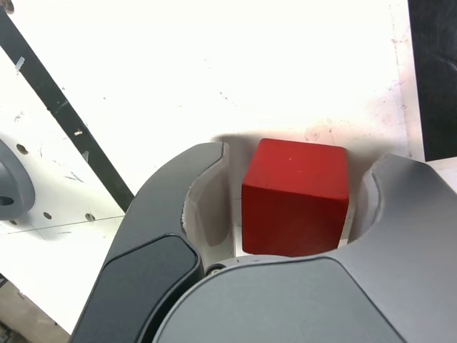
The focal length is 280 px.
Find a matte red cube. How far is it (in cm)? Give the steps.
Pixel: (295, 196)
Opposite edges: (241, 195), (348, 202)
Size in the image = √((348 - 241)² + (202 - 195)²) = 107 px
Actual size ≈ 3.9 cm
Depth = focal length × actual size / size in the image = 280 × 3.9 / 107 = 10.2 cm
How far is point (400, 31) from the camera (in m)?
0.099
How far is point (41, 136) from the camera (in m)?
0.188
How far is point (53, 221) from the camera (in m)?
0.247
